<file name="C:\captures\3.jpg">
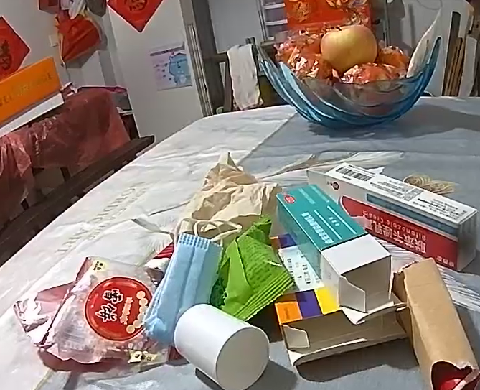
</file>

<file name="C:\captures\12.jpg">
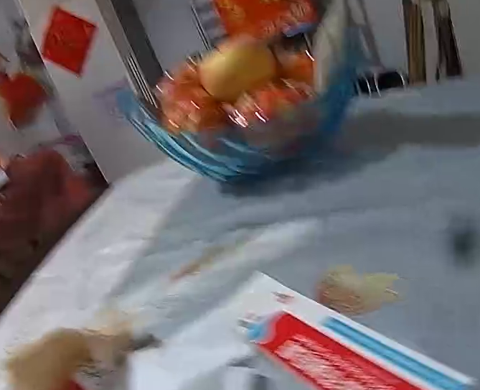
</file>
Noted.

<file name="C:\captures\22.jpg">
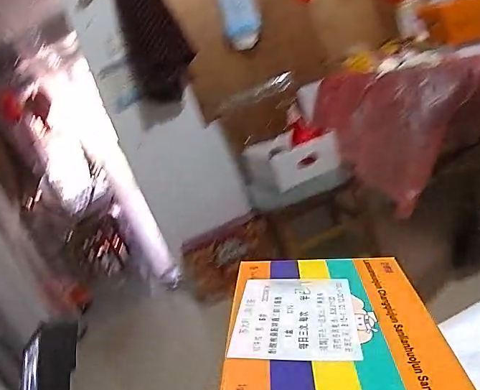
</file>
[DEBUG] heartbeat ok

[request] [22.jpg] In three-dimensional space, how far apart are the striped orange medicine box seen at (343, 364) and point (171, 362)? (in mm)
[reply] 1796 millimetres
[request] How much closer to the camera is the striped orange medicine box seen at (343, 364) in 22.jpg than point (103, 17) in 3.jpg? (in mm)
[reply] 2677 millimetres
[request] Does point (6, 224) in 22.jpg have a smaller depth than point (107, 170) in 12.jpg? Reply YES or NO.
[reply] YES
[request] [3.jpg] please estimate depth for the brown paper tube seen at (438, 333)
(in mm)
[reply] 185 millimetres
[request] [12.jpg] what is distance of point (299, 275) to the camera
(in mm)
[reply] 299 millimetres
